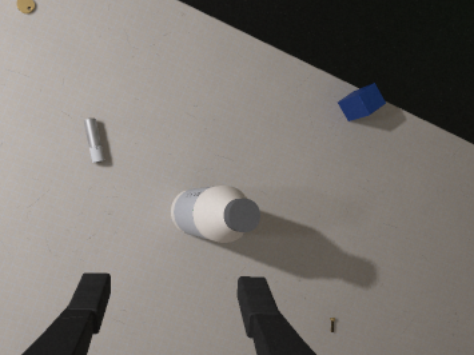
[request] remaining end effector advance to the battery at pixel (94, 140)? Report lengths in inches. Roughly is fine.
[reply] The battery at pixel (94, 140) is 14 inches ahead.
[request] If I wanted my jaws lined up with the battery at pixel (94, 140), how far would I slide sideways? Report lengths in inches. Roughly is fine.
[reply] About 4 inches to the left, I think.
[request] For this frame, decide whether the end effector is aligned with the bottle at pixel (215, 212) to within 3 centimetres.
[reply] no
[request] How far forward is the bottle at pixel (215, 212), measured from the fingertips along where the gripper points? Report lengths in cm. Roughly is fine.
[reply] Around 25 centimetres forward.
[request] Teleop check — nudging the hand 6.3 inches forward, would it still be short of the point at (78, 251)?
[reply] yes
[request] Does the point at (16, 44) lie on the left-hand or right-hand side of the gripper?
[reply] Hmm, left.
